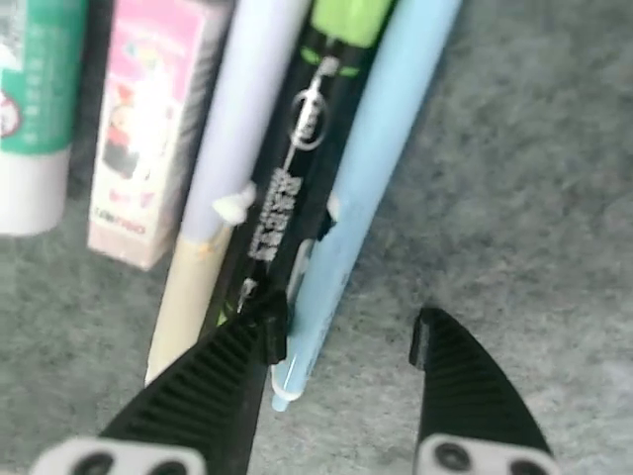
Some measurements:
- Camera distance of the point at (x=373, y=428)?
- ~13.9 centimetres
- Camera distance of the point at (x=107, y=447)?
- ~7.3 centimetres
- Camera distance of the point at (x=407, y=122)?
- ~8.8 centimetres
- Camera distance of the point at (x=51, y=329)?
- ~14.0 centimetres
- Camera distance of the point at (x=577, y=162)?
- ~8.9 centimetres
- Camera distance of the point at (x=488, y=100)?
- ~8.6 centimetres
